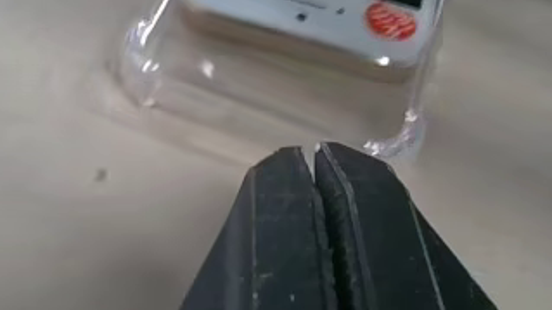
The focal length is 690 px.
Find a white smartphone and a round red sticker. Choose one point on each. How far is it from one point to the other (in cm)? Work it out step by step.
White smartphone: at (345, 2), depth ≈ 14.1 cm
Round red sticker: at (388, 23), depth ≈ 13.9 cm
Offset across the image ≈ 1.0 cm
Depth offset = 14.1 − 13.9 = 0.2 cm
Total distance = √(offset across the image² + depth offset²) = √(1.0² + 0.2²) = 1.0 cm
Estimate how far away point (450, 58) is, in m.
0.15
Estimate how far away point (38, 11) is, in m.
0.14
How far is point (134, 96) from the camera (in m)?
0.13
